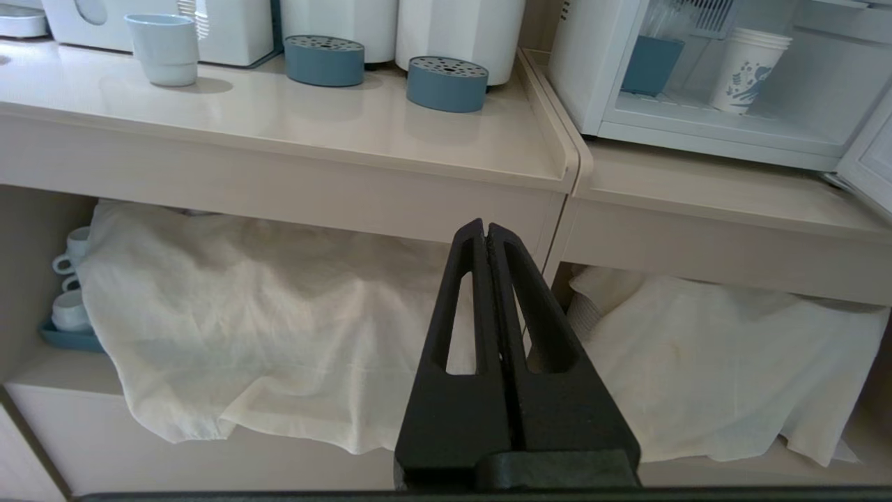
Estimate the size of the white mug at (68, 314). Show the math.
Physical span ~ 7.0 cm
Opposite edges: (63, 294), (73, 330)
Apparent span = sqrt((73 - 63)**2 + (330 - 294)**2) = 37 px
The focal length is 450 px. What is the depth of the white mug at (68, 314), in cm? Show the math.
Depth = focal length * physical span / apparent span = 450 * 7.0 / 37 = 85.1 cm
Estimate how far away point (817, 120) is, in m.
0.636
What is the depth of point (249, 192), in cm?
52.7
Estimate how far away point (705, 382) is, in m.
0.781
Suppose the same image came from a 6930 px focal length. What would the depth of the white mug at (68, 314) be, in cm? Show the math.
Depth = focal length * physical span / apparent span = 6930 * 7.0 / 37 = 1311.1 cm
